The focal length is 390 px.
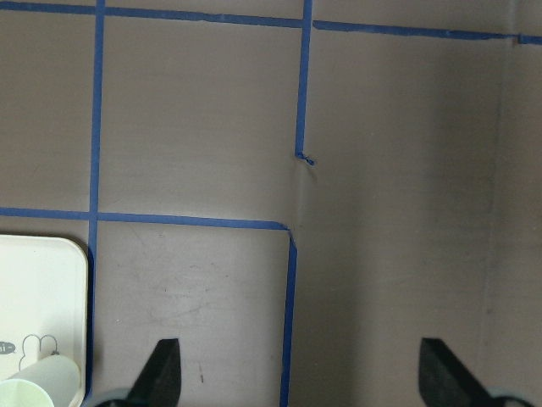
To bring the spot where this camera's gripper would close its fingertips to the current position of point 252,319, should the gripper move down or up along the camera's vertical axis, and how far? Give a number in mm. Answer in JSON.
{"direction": "down", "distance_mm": 81}

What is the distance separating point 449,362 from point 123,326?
0.434 meters

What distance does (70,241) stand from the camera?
1.499 feet

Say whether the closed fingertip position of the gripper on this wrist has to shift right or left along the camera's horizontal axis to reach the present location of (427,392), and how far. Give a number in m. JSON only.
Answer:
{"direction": "right", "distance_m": 0.042}

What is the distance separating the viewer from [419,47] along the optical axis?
46.2 cm

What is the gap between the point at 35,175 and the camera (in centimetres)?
46.3

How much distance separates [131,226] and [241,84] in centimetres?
21.3

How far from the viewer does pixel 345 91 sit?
0.463 m

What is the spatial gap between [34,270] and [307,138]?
36.2cm

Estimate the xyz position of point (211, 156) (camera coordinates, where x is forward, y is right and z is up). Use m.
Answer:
(0.466, -0.073, 0.058)

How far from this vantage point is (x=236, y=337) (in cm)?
47.9

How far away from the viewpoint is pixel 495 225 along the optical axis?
47.7cm

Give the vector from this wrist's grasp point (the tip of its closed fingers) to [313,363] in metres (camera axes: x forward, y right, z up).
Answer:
(0.322, 0.038, -0.137)

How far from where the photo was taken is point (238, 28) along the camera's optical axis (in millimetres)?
457

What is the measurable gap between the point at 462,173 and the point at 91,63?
1.499 ft

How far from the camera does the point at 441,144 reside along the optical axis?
469 mm

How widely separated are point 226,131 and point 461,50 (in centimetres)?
29.3

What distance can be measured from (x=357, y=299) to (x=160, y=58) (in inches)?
14.59

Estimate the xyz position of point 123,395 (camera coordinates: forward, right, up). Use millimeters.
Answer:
(482, -184, -234)

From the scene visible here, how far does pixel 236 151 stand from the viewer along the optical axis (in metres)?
0.466

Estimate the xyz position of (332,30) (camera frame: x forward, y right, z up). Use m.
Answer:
(0.459, 0.069, 0.205)

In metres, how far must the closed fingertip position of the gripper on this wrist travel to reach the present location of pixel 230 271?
0.321
